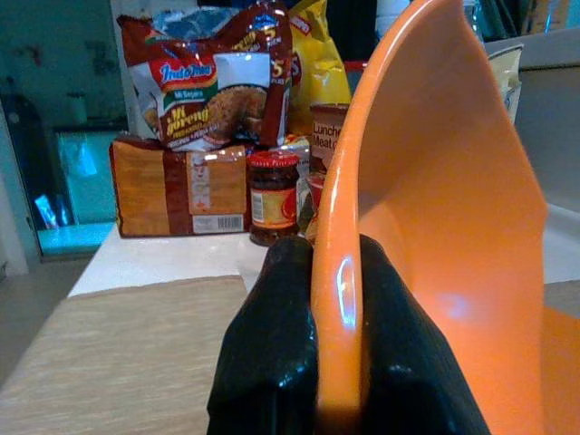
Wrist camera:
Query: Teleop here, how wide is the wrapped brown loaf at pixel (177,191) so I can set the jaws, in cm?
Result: 10.5 cm
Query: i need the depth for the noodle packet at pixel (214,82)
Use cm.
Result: 41.6 cm
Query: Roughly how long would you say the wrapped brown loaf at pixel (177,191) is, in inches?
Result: 6.2 in
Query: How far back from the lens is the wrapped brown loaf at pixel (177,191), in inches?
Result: 17.6 in
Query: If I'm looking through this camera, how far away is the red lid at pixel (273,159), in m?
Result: 0.420 m
